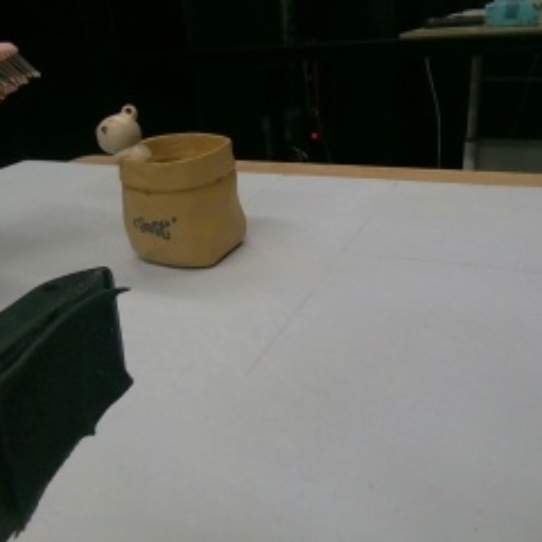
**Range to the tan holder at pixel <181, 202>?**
Around 313 mm.

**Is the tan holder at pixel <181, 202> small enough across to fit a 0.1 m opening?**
Yes.

